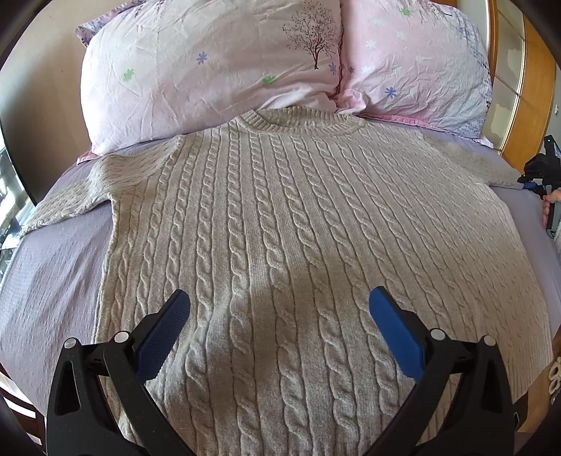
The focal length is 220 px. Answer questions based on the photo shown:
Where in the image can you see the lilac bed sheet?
[53,267]

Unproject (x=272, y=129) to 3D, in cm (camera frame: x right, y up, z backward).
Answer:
(-1.2, 16.3, -31.7)

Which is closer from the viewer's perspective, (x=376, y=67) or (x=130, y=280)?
(x=130, y=280)

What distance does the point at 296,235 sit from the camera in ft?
0.570

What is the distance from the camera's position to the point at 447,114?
32.7cm

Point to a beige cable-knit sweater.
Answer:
(281,218)

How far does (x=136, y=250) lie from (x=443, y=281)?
26.2 centimetres

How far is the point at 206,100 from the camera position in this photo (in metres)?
0.295

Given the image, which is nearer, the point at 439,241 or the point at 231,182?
the point at 439,241

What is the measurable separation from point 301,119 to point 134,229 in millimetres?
306

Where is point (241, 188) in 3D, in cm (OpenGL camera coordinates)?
(-3.9, 4.4, -21.6)

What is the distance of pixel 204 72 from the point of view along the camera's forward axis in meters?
0.261

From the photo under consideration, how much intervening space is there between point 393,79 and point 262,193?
0.358 meters

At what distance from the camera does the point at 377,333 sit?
0.115m

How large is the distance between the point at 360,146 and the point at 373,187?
3.54 inches

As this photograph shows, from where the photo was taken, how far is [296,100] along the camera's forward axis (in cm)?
32.0

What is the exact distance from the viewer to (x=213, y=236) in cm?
17.4

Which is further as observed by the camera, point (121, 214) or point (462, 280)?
point (121, 214)

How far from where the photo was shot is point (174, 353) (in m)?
0.110
